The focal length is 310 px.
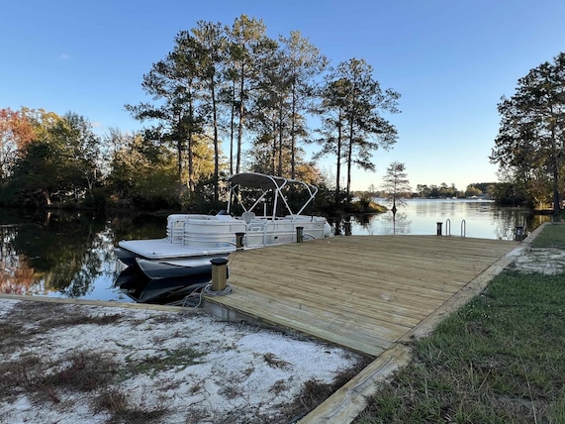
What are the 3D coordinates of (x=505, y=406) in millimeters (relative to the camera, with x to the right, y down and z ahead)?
(1092, 952, 1478)

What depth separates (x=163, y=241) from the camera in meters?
8.08

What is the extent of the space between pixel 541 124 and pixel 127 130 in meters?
36.6

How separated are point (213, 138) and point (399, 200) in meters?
22.6

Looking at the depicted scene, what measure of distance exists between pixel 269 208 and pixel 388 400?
18.2 metres

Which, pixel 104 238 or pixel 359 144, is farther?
pixel 359 144

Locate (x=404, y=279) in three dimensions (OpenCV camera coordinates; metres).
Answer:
(1.73, 0.96, 4.32)

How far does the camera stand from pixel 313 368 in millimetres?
2168

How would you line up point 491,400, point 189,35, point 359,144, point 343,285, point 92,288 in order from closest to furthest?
1. point 491,400
2. point 343,285
3. point 92,288
4. point 189,35
5. point 359,144

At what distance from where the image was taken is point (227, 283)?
4.01m

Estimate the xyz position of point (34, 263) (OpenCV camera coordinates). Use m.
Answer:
(-6.68, 1.37, 8.63)

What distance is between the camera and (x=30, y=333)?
9.73 ft

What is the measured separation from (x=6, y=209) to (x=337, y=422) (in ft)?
135

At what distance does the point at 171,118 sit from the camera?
20128 millimetres

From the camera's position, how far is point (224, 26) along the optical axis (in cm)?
1868

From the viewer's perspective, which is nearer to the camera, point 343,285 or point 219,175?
point 343,285

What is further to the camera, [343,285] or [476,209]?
[476,209]

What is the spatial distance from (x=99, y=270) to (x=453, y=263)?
8.14 meters

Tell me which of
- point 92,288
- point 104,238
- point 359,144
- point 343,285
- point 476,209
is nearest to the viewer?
point 343,285

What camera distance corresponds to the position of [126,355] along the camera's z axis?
8.11ft

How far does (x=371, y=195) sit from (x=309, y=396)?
27999mm

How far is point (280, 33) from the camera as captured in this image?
63.2ft

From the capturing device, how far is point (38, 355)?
2.50m
